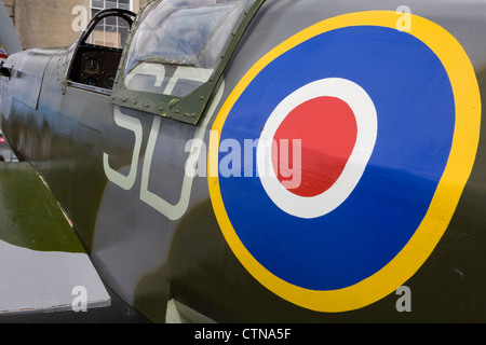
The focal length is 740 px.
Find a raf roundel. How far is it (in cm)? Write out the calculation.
Position in the image: (347, 157)
Opposite edges: (275, 293), (420, 17)
Apparent size = sqrt((420 - 275)^2 + (293 - 17)^2) = 312 px
Actual size: about 86.3 cm
Distance = focal length * actual size / apparent size = 740 * 86.3 / 312 = 204.7 cm
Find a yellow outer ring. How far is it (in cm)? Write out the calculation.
Position in the image: (442, 192)
Opposite edges: (297, 304), (446, 32)
Apparent size = sqrt((446 - 297)^2 + (304 - 32)^2) = 310 px
Actual size: about 79.8 cm
Distance = focal length * actual size / apparent size = 740 * 79.8 / 310 = 190.5 cm
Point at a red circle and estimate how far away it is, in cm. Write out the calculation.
Position in the image: (315, 145)
Opposite edges: (291, 191), (338, 98)
Apparent size = sqrt((338 - 291)^2 + (191 - 98)^2) = 104 px
Actual size: about 29.7 cm
Distance = focal length * actual size / apparent size = 740 * 29.7 / 104 = 211.3 cm
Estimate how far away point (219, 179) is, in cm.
238.3
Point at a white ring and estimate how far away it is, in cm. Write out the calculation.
Position in the image: (353, 161)
Opposite edges: (287, 212), (353, 83)
Apparent size = sqrt((353 - 287)^2 + (212 - 83)^2) = 145 px
Actual size: about 40.8 cm
Distance = focal length * actual size / apparent size = 740 * 40.8 / 145 = 208.2 cm
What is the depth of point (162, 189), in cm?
268.6
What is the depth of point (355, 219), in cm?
198.0
